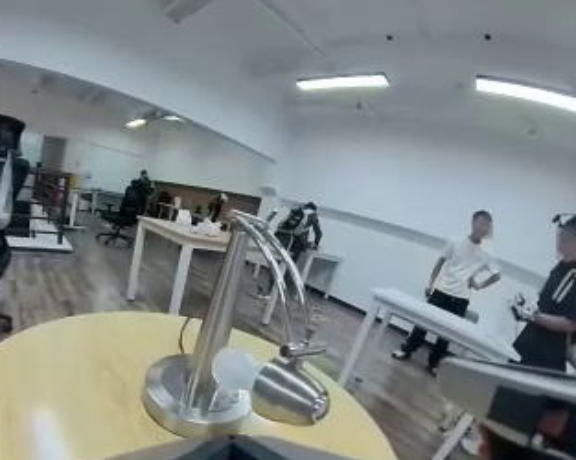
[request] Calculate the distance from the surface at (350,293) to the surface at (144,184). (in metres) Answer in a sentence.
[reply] My estimate is 3.89 meters.
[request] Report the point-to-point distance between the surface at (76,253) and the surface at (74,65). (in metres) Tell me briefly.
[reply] Somewhere around 2.30 meters.
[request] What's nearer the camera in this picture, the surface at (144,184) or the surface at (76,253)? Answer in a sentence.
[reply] The surface at (76,253) is in front.
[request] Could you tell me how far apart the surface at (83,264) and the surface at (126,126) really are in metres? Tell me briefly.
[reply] Roughly 3.46 meters.
